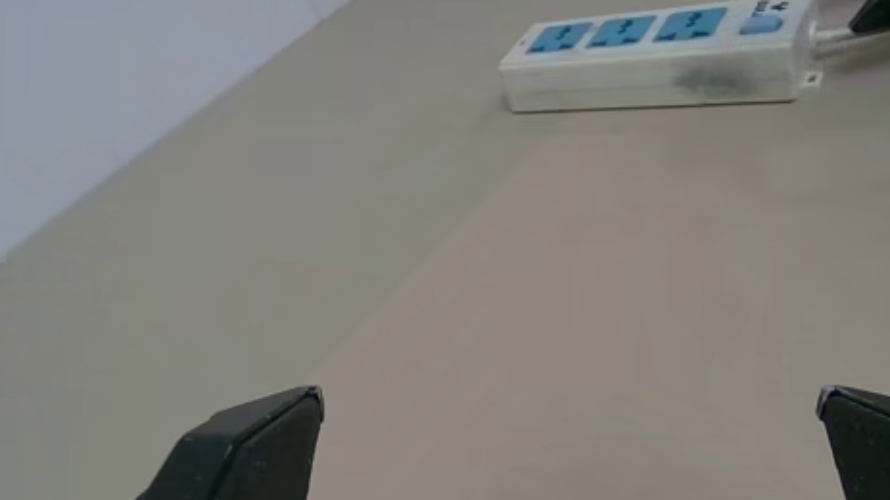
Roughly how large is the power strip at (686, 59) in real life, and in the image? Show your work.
Actual size: about 17.0 cm
Edge pixels: (502, 80), (811, 45)
Size in pixels = sqrt((811 - 502)^2 + (80 - 45)^2) = 311 px
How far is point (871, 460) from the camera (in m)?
0.091
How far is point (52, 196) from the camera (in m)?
0.554
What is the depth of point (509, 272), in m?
0.354
